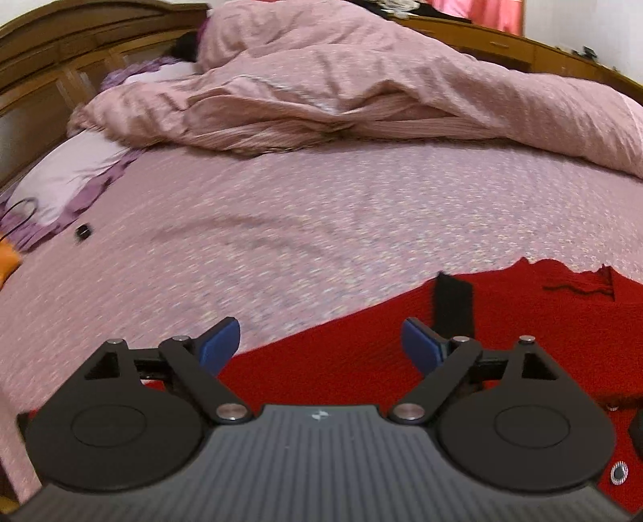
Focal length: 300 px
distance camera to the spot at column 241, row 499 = 1.4 inches
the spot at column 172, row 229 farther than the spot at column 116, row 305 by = 3.9 inches
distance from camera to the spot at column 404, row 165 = 18.2 inches
